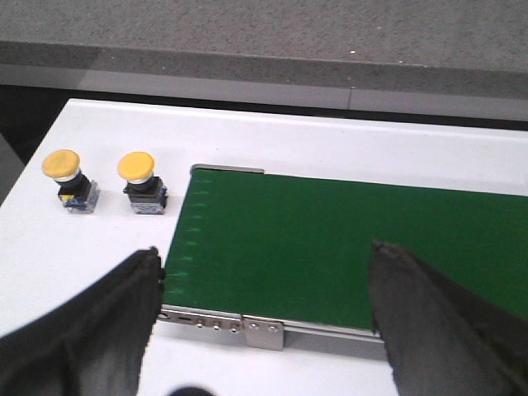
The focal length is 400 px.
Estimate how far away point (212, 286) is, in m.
0.348
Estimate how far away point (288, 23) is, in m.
0.550
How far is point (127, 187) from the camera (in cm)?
44.9
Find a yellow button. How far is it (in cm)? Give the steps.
Location: (61, 164)
Edges: (43, 163), (79, 163)
Span in pixels = 79 - 43 = 36 px
Actual span ≈ 3.6 cm
Depth = focal length * actual span / span in pixels = 400 * 3.6 / 36 = 40.0 cm
